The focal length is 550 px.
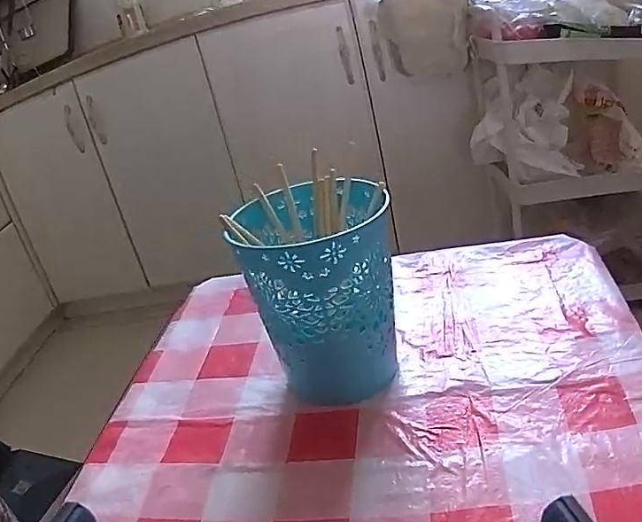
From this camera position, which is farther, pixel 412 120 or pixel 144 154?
pixel 144 154

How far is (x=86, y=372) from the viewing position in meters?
1.402

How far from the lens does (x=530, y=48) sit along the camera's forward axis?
876 mm

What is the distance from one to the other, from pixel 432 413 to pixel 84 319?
1.530 metres

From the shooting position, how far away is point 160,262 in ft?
5.102

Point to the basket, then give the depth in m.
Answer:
[328, 313], 0.400 m

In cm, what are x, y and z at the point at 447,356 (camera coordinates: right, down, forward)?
(11.4, 8.4, 47.4)

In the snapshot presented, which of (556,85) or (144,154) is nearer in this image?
(556,85)

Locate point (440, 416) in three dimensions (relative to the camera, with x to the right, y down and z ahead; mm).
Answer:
(95, 121, 410)

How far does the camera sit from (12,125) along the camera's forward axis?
4.526ft

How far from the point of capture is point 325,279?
1.264ft

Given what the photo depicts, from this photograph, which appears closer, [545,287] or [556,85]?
[545,287]

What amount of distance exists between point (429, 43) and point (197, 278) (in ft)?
3.038

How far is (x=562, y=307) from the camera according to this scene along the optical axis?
49.7cm

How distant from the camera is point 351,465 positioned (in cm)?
38.5

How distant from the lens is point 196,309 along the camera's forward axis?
64.8 centimetres

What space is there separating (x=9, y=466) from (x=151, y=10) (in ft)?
4.870

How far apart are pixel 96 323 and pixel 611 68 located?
5.312 ft
